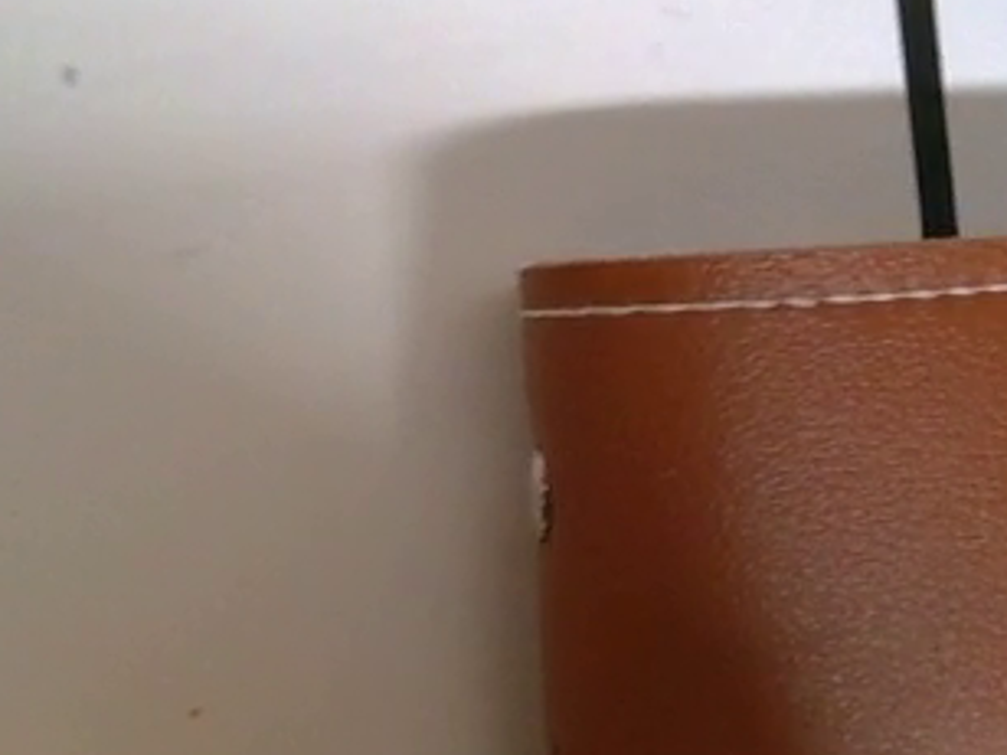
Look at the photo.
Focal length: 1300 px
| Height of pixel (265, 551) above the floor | 0 centimetres |
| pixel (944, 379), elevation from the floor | 2 centimetres |
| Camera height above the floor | 9 centimetres |
